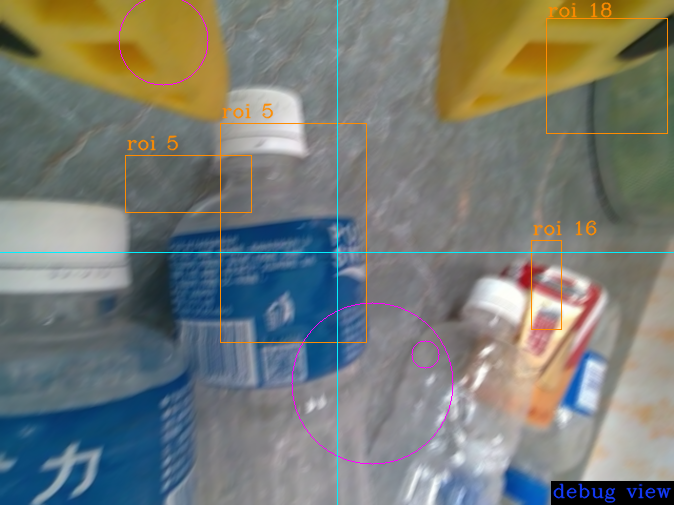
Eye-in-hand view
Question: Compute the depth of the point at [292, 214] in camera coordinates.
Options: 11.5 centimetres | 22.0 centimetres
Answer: 11.5 centimetres

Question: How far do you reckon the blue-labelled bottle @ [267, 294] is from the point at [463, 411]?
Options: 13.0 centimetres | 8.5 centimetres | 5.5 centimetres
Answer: 13.0 centimetres

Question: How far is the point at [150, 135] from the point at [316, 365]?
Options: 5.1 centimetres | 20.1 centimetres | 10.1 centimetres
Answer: 10.1 centimetres

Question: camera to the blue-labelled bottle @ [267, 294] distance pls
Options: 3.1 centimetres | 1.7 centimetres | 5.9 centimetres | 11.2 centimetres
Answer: 11.2 centimetres

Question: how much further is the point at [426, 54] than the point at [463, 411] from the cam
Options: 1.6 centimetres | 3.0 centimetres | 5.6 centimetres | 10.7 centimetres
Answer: 5.6 centimetres

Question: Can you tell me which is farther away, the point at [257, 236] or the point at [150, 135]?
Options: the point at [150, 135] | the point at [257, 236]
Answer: the point at [150, 135]

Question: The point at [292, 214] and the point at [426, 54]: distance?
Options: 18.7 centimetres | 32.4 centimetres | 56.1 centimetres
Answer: 18.7 centimetres

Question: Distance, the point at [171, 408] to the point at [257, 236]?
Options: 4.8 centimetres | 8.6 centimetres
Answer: 4.8 centimetres

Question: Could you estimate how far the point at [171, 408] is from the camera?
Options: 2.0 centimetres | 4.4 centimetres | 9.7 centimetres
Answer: 9.7 centimetres

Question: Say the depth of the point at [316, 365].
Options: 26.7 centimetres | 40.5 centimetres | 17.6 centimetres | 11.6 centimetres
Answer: 11.6 centimetres

